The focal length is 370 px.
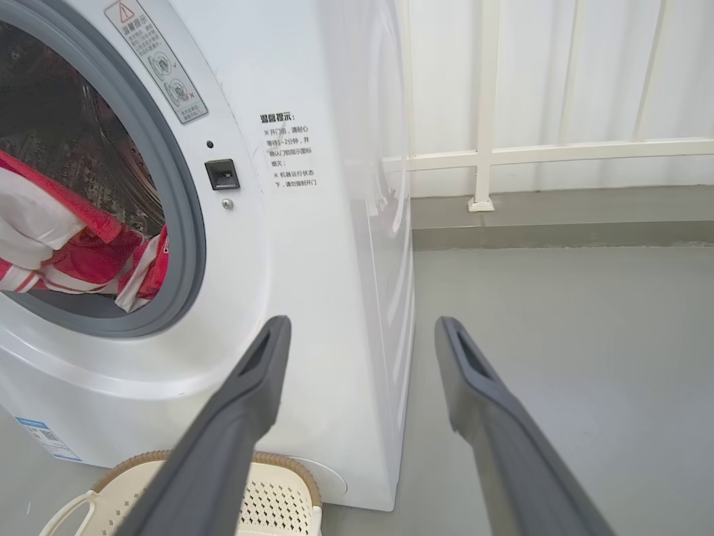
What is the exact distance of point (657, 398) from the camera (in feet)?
1.92

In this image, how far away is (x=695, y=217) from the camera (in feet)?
3.14

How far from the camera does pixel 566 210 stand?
3.602 feet

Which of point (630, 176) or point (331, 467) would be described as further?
point (630, 176)

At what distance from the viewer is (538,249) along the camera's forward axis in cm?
106.8

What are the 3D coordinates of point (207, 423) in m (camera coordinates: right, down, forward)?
(-0.029, 0.030, 0.069)

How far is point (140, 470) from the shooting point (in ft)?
1.45

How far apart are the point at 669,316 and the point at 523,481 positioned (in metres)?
0.94

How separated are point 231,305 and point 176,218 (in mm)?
93

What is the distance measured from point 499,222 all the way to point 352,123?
3.064 feet

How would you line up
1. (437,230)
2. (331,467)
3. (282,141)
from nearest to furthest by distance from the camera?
(282,141) < (331,467) < (437,230)

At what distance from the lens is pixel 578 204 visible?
1.12 m

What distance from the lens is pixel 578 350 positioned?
70.5 cm

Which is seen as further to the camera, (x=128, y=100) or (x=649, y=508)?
(x=649, y=508)

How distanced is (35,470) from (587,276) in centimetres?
125.9

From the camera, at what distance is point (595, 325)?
2.488ft

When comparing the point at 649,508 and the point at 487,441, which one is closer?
the point at 487,441

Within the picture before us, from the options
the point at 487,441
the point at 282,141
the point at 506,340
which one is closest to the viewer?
the point at 487,441

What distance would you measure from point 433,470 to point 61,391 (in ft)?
1.75

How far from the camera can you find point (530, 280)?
36.90 inches

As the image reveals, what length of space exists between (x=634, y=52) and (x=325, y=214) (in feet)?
3.82

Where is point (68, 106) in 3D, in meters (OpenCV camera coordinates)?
(-0.492, -0.275, 0.618)

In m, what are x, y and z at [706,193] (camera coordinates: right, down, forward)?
(1.031, -0.220, 1.070)
